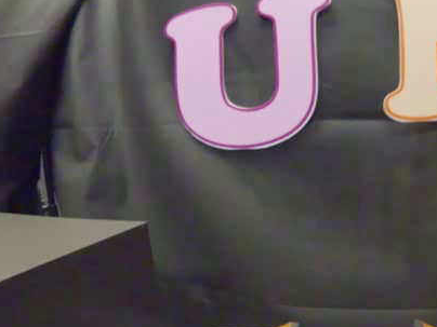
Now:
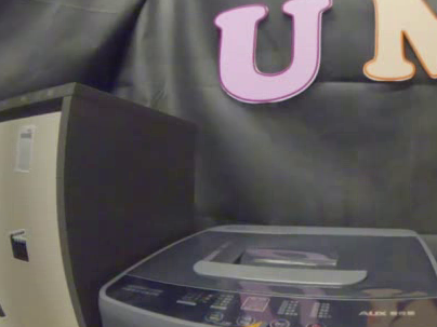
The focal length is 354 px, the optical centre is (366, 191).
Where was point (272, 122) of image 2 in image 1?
[257, 176]
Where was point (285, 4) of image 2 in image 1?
[261, 2]
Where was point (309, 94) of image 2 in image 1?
[306, 137]
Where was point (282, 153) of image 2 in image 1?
[275, 218]
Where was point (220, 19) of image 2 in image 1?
[172, 27]
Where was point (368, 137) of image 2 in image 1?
[390, 198]
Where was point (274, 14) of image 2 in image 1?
[246, 17]
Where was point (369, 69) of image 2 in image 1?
[392, 104]
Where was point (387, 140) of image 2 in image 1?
[416, 202]
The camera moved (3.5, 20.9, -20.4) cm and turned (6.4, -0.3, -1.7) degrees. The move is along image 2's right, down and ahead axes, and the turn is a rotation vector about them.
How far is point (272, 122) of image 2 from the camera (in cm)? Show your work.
Same point in image 1: (257, 176)
Lens distortion: too large to triangulate
Depth by eye ≈ 77.5 cm
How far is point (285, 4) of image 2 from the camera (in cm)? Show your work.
Same point in image 1: (261, 2)
Lens distortion: too large to triangulate
Depth by eye ≈ 72.9 cm
